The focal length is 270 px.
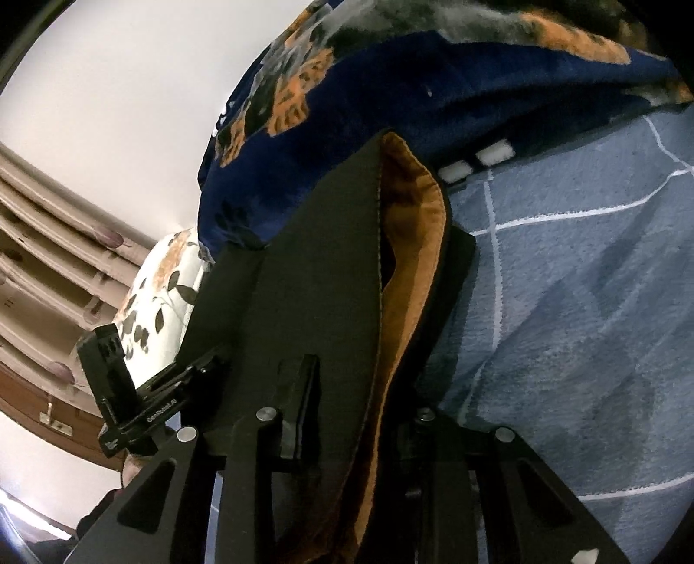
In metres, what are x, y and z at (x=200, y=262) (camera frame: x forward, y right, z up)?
(0.529, -0.322, 0.071)

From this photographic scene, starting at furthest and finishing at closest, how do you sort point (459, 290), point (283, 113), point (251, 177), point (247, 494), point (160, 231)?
point (160, 231)
point (251, 177)
point (283, 113)
point (459, 290)
point (247, 494)

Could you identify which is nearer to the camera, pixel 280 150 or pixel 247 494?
pixel 247 494

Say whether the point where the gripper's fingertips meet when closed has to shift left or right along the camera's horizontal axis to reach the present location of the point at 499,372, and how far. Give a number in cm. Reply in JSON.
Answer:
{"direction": "right", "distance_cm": 5.7}

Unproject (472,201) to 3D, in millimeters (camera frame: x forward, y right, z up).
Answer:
(124, 66, 49)

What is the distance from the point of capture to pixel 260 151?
176 millimetres

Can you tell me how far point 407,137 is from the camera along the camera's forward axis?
121mm

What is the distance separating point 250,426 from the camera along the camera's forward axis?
0.233 ft

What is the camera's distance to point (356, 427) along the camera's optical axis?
77 millimetres

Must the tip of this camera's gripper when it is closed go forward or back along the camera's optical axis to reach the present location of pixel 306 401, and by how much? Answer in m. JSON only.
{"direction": "back", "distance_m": 0.045}

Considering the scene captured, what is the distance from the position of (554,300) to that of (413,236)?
63 mm

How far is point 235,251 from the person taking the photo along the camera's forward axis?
0.942ft

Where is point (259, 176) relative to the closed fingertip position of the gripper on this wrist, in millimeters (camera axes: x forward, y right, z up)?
(61, -70, 130)

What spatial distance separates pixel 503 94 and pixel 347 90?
81mm

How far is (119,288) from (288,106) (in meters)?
0.96

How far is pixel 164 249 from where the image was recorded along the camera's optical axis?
0.63m

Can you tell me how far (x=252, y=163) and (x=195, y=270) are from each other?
422 millimetres

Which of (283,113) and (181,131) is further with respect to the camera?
(181,131)

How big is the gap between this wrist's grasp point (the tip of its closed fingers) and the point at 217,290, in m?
0.20

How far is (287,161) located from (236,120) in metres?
0.12

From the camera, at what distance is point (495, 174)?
0.12 metres

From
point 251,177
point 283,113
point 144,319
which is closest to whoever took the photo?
point 283,113

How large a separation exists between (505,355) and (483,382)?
14 millimetres

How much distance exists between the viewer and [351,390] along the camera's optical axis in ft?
0.28

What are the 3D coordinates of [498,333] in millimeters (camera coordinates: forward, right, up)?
(93, 61, -16)

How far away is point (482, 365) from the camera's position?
93 mm

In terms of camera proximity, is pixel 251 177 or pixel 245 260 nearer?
pixel 251 177
